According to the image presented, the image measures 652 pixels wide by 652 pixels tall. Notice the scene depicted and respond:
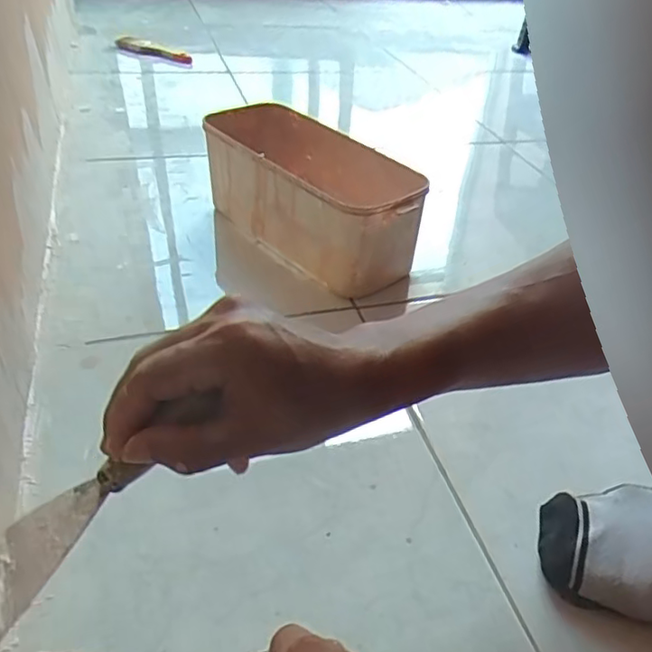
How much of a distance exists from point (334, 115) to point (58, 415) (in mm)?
1660

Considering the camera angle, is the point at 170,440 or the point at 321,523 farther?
the point at 321,523

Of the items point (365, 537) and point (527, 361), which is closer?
point (527, 361)

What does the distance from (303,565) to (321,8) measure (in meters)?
1.64

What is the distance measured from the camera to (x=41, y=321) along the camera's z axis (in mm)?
586

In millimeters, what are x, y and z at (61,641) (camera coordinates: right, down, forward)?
(-156, 188, 359)

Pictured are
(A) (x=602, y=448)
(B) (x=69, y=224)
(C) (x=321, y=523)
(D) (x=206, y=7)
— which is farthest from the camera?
(D) (x=206, y=7)

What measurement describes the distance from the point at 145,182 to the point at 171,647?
62.2 cm

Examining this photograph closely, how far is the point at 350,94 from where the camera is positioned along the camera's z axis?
1.91 metres

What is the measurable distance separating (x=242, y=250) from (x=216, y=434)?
489mm

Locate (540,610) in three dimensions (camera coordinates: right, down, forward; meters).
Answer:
(0.144, 0.191, 0.384)

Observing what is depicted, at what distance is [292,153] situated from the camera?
75.9 cm

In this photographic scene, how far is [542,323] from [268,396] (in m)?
0.16

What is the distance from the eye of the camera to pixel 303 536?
42.1cm

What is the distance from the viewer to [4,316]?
0.48m

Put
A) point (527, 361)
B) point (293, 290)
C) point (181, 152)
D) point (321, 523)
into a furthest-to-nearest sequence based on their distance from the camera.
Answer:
1. point (181, 152)
2. point (293, 290)
3. point (321, 523)
4. point (527, 361)

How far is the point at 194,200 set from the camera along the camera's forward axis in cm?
79.1

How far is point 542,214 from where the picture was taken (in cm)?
82.5

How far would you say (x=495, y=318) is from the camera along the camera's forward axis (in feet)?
1.07

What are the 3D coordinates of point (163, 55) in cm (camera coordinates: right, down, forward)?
(-32.4, -54.1, 125.9)

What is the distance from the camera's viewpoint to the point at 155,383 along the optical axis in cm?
27.2

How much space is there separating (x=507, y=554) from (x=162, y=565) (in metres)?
0.24

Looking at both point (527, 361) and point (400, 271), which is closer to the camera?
point (527, 361)
